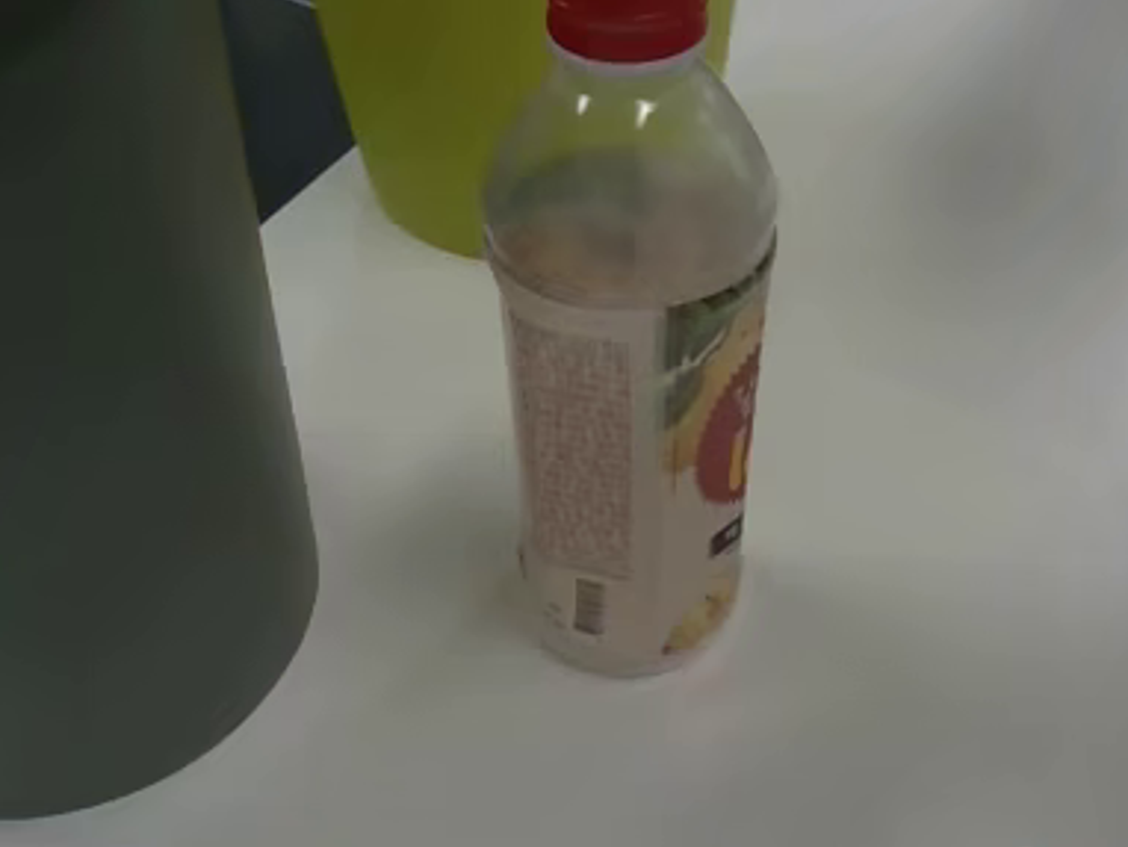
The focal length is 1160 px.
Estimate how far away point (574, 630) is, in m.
0.34
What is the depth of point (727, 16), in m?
0.46
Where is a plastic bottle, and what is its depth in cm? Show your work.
Position in the image: (630, 290)
Endpoints: (497, 277), (769, 277)
Size in pixels = 769 - 497 = 272 px
Real size ≈ 6.1 cm
Distance = focal length * real size / size in pixels = 1160 * 6.1 / 272 = 26.0 cm
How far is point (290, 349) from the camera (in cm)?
46.5
